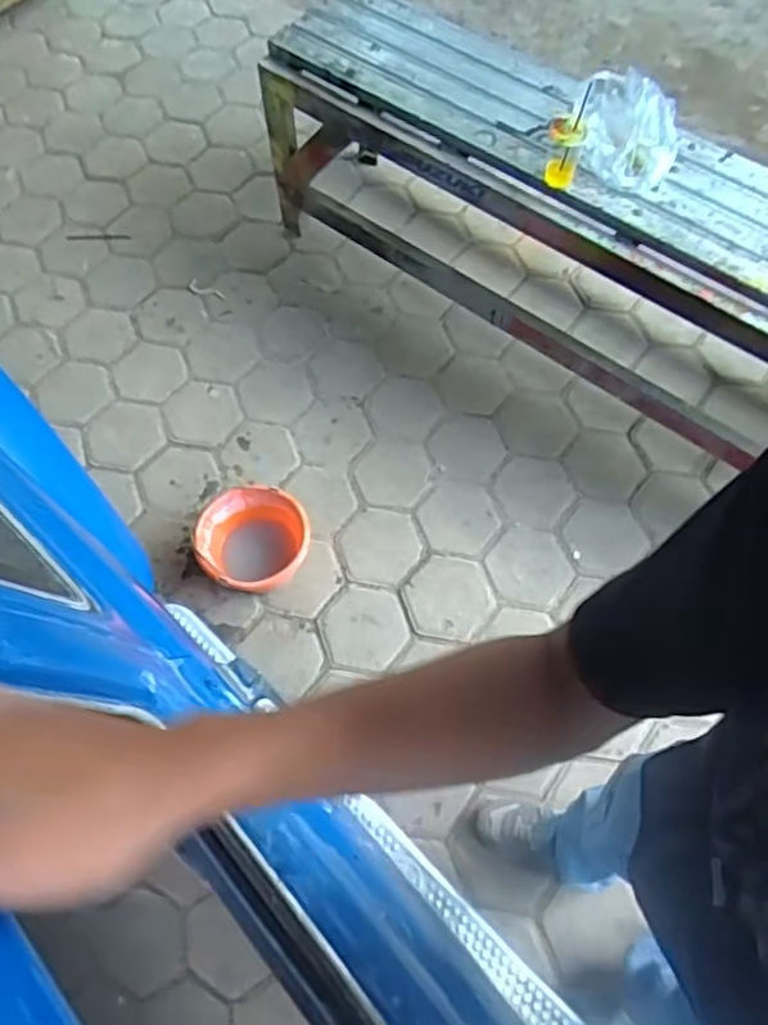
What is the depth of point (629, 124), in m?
1.382
